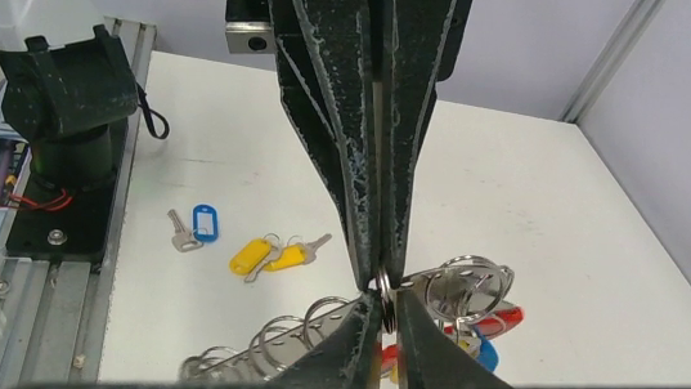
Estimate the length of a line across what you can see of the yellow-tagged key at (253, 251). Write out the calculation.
Actual size ≈ 4.6 cm
Edge pixels: (233, 272), (266, 239)
Apparent size = √((266 - 233)² + (272 - 239)²) = 47 px
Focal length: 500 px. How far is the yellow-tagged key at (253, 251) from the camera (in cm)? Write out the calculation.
Distance from the camera = focal length · actual size / apparent size = 500 · 4.6 / 47 = 48.9 cm
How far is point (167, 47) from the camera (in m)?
0.703
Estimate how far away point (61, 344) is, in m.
0.369
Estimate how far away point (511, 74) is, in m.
0.860
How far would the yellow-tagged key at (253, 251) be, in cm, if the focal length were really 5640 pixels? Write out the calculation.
Distance from the camera = focal length · actual size / apparent size = 5640 · 4.6 / 47 = 552.0 cm
